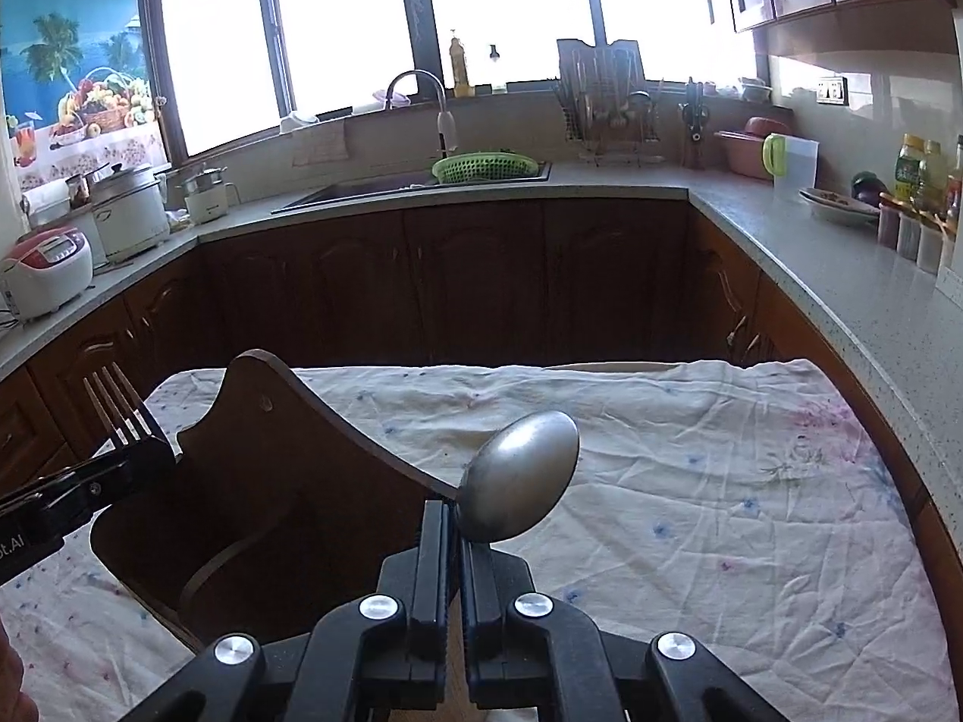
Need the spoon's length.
4 centimetres or so.
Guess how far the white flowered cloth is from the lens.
The camera is 27 centimetres from the white flowered cloth.
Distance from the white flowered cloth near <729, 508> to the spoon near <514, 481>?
Close to 25 centimetres.
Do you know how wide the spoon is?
That'd be about 2 centimetres.
